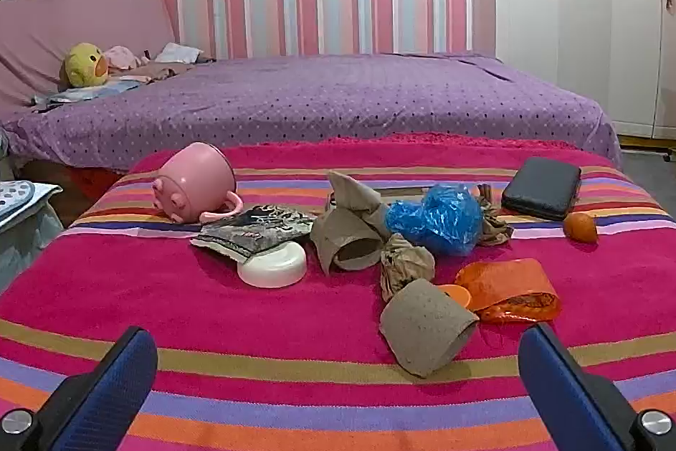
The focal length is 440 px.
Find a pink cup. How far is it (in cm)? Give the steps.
Position in the image: (193, 185)
Edges: (156, 197), (233, 172)
Apparent size = sqrt((233 - 156)^2 + (197 - 172)^2) = 81 px
Physical size: about 8.9 cm
Depth = focal length * physical size / apparent size = 440 * 8.9 / 81 = 48.3 cm
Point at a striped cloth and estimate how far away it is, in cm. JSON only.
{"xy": [281, 447], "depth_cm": 21.5}
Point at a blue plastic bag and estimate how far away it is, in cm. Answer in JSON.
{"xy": [444, 224], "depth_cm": 35.8}
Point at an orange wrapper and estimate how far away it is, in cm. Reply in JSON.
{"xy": [507, 292], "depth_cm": 30.0}
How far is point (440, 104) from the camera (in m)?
1.194
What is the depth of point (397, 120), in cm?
117.9
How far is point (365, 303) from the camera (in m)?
0.333
